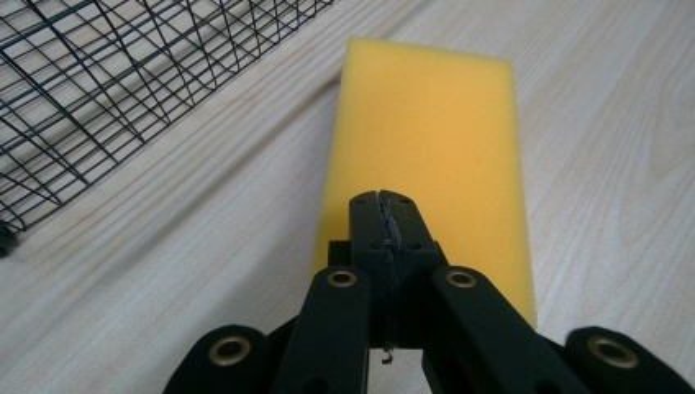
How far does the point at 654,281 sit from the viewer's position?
147 mm

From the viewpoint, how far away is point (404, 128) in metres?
0.122

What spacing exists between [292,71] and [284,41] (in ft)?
0.064

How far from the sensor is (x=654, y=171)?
0.169m

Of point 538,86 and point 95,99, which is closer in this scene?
point 95,99

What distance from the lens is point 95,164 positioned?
0.473ft

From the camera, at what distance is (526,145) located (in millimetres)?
169

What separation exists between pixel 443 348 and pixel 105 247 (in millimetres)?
129

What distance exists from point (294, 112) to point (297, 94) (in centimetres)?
1.1

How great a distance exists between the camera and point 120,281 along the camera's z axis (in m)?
0.130

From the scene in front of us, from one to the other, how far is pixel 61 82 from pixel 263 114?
0.298ft

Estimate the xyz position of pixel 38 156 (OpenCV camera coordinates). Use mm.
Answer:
(-126, -16, 145)

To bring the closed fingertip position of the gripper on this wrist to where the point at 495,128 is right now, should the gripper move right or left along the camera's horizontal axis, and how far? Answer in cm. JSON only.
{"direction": "right", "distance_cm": 4.7}

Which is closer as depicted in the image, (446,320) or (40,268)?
(446,320)

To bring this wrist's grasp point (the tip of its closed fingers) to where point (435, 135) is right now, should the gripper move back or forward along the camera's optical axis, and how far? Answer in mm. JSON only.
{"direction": "forward", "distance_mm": 22}

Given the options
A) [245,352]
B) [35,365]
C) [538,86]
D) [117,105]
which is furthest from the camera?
[538,86]

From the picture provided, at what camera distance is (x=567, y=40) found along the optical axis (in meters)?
0.199

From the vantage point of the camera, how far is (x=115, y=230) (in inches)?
5.38

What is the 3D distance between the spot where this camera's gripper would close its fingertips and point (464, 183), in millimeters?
33

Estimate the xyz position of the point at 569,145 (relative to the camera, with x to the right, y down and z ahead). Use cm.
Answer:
(10.8, -2.5, 17.0)

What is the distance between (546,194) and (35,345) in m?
0.206

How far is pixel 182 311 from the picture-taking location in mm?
128

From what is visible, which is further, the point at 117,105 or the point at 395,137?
the point at 117,105

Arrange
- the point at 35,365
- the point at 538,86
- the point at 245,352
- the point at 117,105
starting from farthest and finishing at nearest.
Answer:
the point at 538,86
the point at 117,105
the point at 35,365
the point at 245,352

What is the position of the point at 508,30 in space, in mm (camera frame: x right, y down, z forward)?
(92, -93, 198)

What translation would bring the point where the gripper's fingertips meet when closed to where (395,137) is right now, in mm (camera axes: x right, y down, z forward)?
(6, -27, 7)

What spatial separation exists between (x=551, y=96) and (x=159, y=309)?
20.4 centimetres
